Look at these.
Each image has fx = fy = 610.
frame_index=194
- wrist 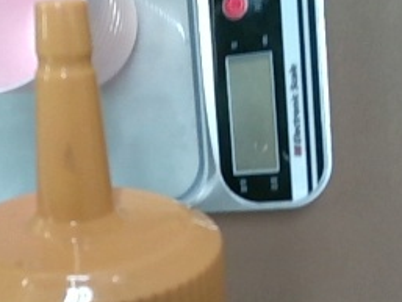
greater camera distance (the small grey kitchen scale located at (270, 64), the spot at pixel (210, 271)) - the small grey kitchen scale located at (270, 64)
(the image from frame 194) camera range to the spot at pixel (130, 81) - 28 cm
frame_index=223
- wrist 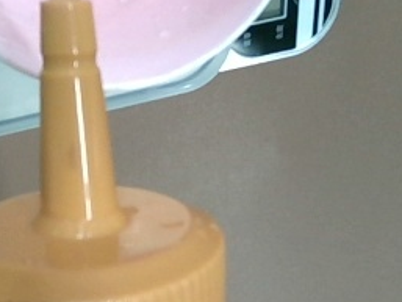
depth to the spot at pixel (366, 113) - 33 cm
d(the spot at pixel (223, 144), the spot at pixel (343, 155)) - 7 cm
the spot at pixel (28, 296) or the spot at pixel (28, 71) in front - the spot at pixel (28, 296)
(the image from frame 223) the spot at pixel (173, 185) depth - 31 cm
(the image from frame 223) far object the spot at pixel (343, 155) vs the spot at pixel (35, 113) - the spot at pixel (343, 155)
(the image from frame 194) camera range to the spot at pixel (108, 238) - 9 cm
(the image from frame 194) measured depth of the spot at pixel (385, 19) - 29 cm
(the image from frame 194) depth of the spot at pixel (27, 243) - 9 cm
